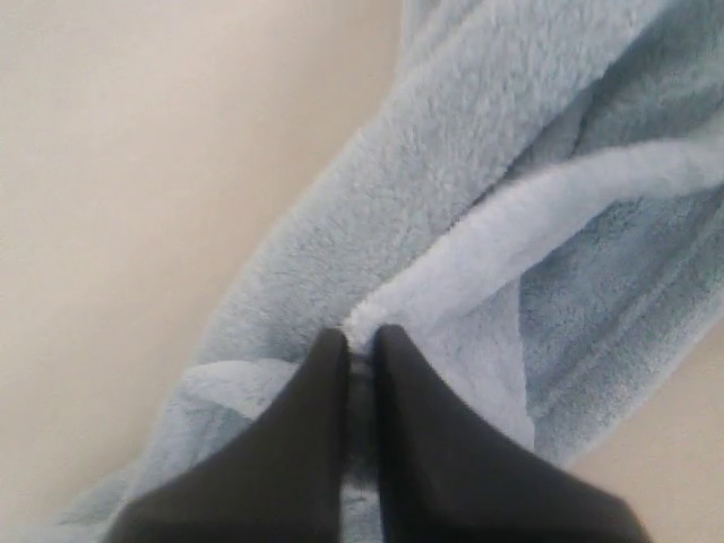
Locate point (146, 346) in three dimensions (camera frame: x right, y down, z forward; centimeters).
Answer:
(-9.2, 4.3, 24.1)

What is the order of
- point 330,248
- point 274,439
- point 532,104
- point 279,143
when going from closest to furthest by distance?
point 274,439 → point 532,104 → point 330,248 → point 279,143

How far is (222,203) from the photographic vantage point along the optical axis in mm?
233

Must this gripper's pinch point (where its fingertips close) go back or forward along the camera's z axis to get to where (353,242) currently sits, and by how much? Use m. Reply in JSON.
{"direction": "forward", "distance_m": 0.063}

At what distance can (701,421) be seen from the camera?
19.2cm

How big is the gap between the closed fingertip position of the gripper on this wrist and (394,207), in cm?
7.0

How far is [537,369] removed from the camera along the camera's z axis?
183mm

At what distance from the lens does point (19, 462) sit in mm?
256

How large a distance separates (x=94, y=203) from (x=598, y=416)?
0.216 m

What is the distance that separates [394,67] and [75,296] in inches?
6.67

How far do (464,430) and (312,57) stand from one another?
0.591ft

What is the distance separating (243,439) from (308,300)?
12.0 cm

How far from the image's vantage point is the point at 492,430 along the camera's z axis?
3.01 inches

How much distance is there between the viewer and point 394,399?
86 millimetres

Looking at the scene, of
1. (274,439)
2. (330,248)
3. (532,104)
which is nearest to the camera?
(274,439)

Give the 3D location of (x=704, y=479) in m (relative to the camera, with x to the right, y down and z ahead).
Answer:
(0.123, 0.083, 0.200)

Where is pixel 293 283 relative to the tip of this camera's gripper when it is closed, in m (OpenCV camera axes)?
(-0.025, -0.019, 0.075)

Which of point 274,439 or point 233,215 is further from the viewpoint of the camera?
point 233,215

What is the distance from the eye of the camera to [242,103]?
0.752 ft

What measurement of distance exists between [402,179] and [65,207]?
0.163 metres

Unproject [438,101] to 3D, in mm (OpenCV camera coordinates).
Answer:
(22, -41, 156)

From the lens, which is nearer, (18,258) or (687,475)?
(687,475)

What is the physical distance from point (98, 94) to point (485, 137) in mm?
175

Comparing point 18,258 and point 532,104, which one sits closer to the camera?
point 532,104

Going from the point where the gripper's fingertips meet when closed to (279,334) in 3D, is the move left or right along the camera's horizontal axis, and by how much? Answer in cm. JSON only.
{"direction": "left", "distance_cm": 3.0}

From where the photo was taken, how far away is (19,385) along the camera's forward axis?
25.5 cm

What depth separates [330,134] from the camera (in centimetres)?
22.1
